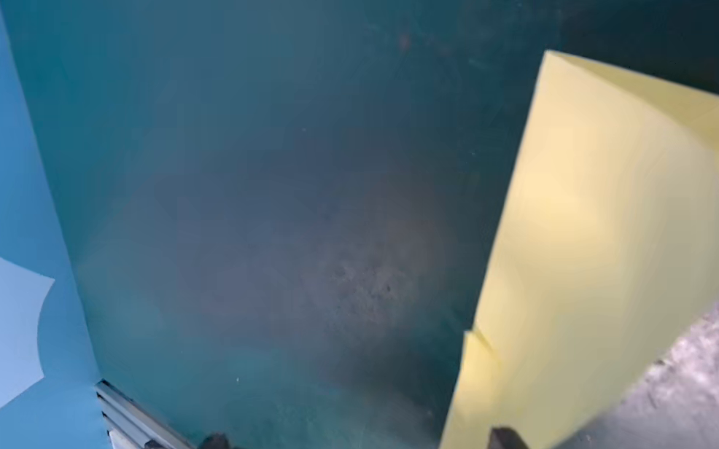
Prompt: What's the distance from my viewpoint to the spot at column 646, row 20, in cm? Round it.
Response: 13

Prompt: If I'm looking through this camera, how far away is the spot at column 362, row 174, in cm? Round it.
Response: 23

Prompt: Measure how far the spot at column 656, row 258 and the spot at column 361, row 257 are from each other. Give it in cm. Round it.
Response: 13

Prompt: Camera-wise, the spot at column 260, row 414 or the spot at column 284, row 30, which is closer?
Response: spot at column 284, row 30

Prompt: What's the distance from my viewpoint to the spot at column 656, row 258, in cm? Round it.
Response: 15

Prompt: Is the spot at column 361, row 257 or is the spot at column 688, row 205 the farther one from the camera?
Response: spot at column 361, row 257

